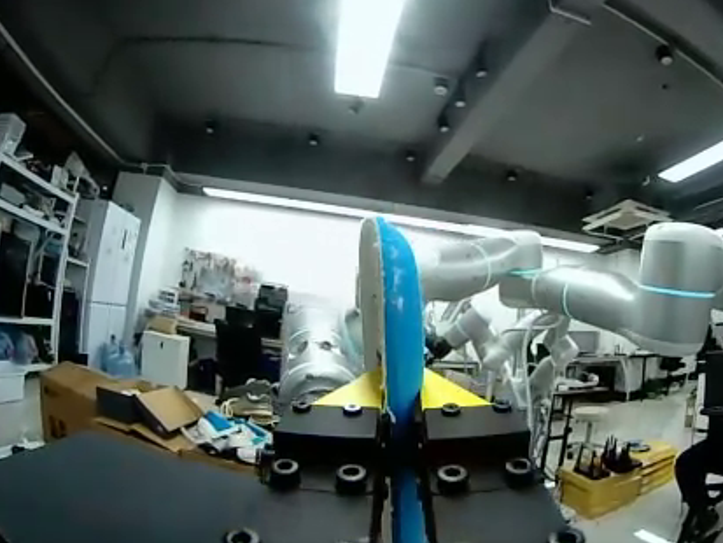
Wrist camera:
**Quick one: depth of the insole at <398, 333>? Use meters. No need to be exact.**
0.1 m

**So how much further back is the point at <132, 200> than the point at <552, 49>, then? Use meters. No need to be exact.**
2.4 m

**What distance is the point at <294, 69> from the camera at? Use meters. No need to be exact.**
3.2 m

